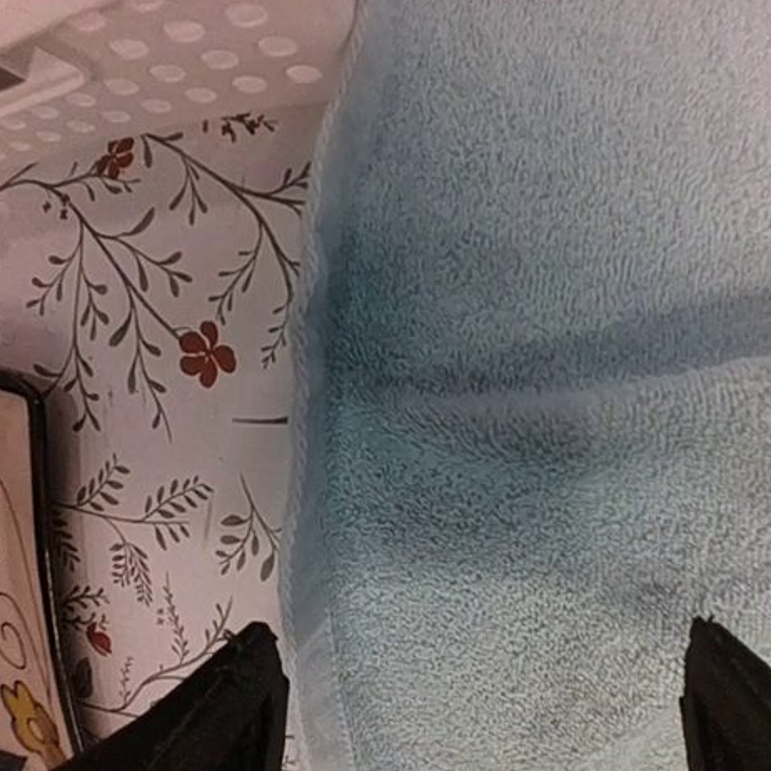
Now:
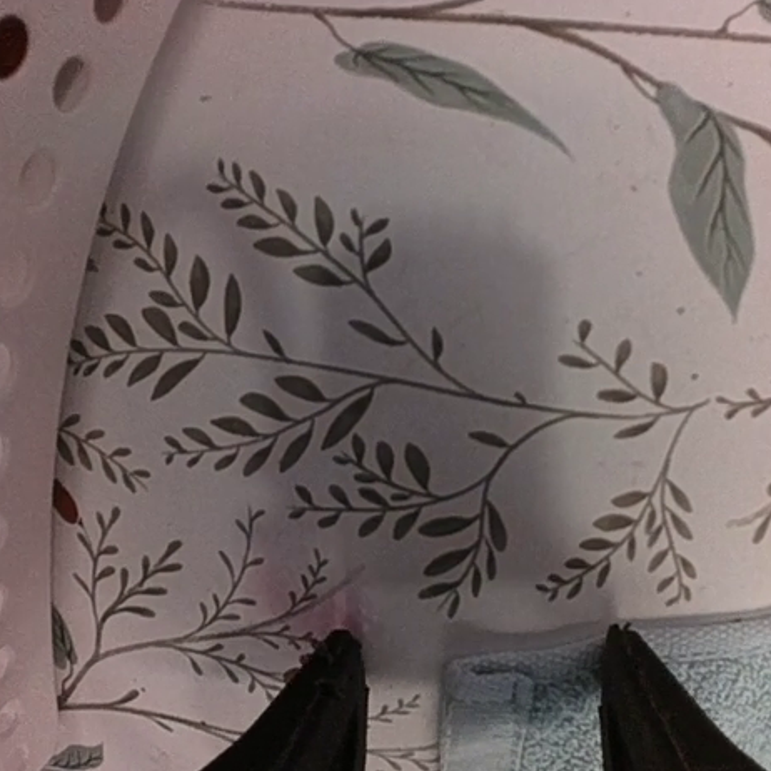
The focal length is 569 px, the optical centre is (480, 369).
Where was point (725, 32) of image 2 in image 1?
out of view
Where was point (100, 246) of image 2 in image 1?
out of view
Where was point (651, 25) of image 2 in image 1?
out of view
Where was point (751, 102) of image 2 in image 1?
out of view
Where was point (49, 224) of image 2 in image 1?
out of view
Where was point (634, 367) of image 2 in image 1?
out of view
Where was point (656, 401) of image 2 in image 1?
out of view
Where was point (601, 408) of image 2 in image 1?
out of view
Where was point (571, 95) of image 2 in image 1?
out of view
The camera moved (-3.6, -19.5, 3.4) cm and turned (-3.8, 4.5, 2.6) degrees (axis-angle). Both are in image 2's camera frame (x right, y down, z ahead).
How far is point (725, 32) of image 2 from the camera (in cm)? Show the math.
In image 1: out of view, so can't triangulate
Depth by eye ≈ 8.4 cm
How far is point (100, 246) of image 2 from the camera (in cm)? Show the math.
In image 1: out of view, so can't triangulate
Depth by eye ≈ 8.7 cm
